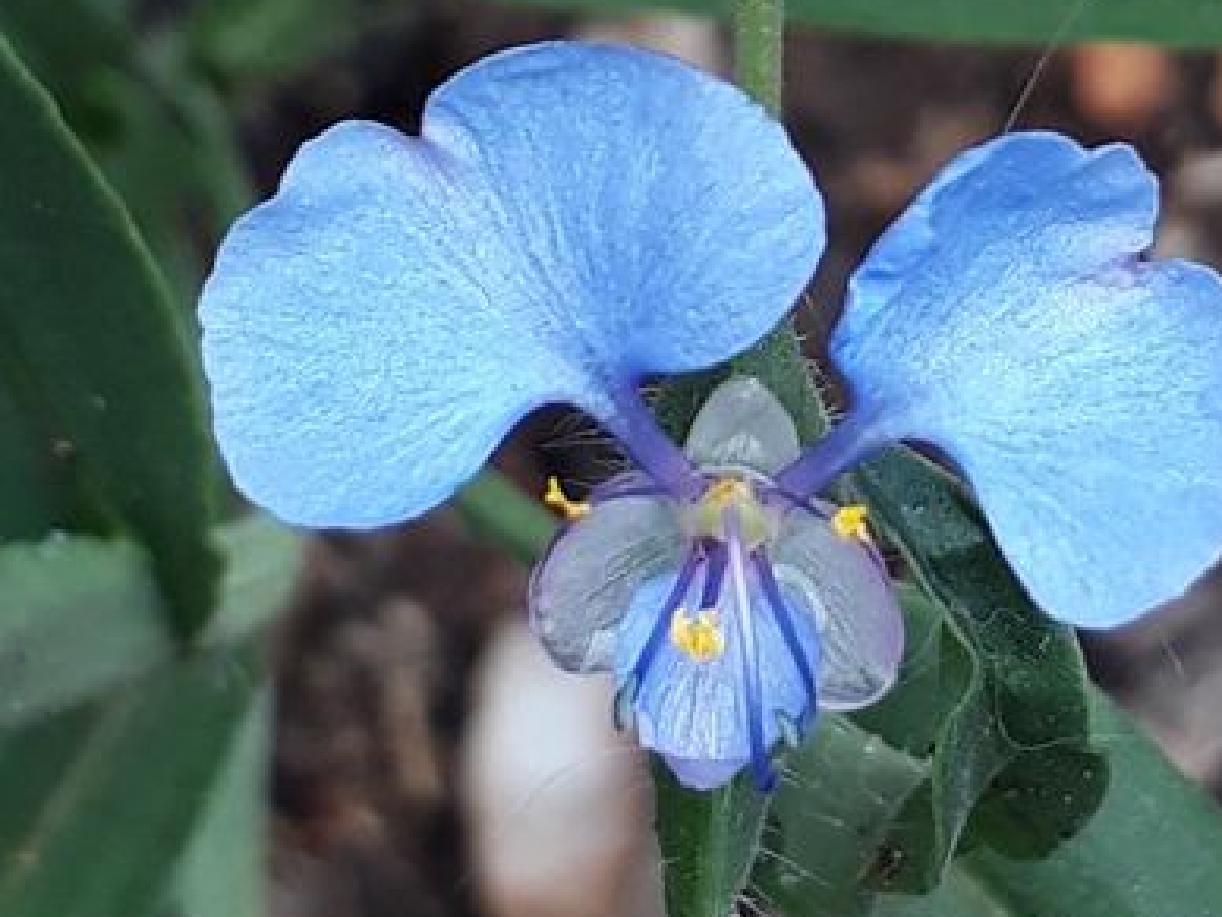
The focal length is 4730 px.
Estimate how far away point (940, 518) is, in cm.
11.3
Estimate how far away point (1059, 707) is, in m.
0.112
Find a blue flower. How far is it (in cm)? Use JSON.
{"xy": [694, 278], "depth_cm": 10.6}
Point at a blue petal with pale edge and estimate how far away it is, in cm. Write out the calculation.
Position in the image: (492, 275)
Endpoints: (215, 408), (782, 137)
Size in pixels = √((782 − 215)² + (408 − 137)²) = 628 px
True size ≈ 1.4 cm
Depth = focal length × true size ÷ size in pixels = 4730 × 1.4 ÷ 628 = 10.5 cm
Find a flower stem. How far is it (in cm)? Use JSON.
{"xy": [760, 23], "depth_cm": 10.9}
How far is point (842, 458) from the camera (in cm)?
11.0
